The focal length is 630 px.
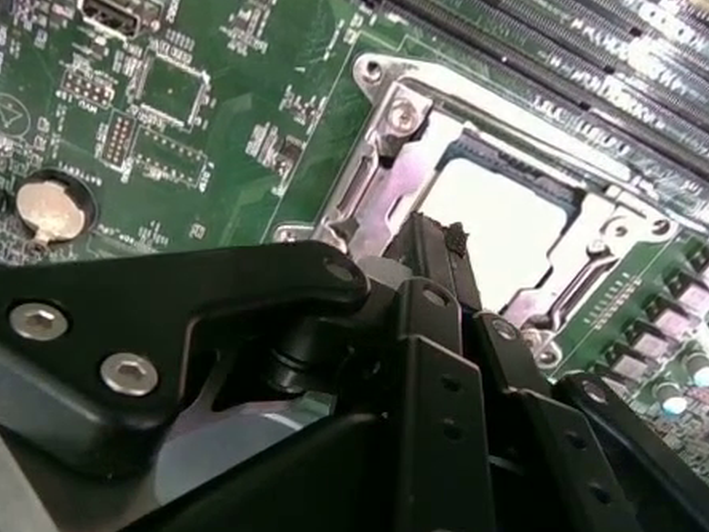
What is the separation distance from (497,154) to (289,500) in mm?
123

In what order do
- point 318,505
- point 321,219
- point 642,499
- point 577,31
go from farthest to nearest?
point 321,219, point 577,31, point 642,499, point 318,505

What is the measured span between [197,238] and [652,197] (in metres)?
0.134

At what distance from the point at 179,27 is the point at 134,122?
30 millimetres

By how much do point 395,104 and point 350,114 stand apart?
14 millimetres

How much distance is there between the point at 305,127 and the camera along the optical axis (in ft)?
0.574

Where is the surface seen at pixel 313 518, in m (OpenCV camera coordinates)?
(-0.005, 0.028, 0.069)

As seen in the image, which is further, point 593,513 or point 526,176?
point 526,176

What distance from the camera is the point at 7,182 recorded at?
0.632 feet

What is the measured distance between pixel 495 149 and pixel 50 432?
0.432 ft

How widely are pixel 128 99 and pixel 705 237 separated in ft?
0.552

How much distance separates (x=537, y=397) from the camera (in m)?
0.100

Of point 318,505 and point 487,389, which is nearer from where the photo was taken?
point 318,505

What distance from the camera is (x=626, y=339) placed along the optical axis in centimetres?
20.0

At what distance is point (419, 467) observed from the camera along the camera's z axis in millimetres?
72

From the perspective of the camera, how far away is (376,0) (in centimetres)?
14.4

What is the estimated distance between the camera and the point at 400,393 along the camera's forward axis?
0.087 m

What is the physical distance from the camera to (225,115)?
0.175m

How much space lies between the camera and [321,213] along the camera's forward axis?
7.23 inches

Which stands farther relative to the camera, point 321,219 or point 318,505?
point 321,219

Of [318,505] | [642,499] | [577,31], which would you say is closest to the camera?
[318,505]

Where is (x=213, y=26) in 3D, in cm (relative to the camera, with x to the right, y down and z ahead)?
(-3.6, -6.1, 16.3)

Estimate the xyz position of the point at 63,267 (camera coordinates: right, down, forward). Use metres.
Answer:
(-0.038, 0.000, 0.083)
